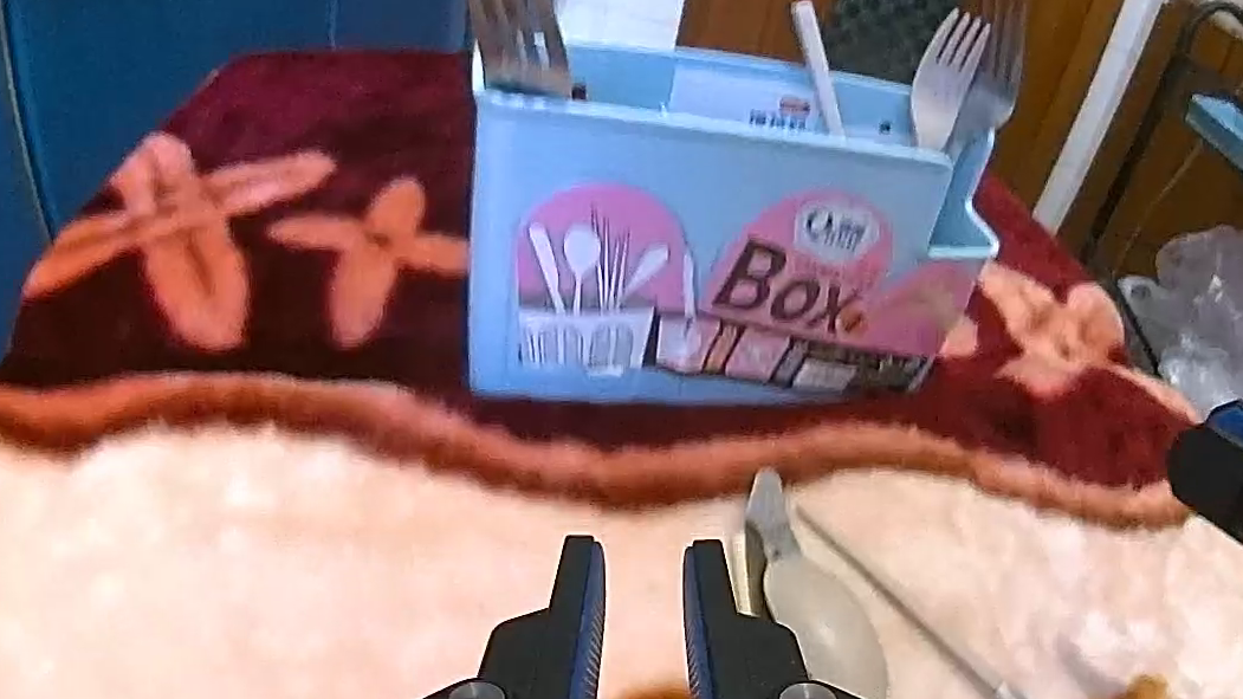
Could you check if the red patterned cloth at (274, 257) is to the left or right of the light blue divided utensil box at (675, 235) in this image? left
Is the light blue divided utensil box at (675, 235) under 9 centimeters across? no
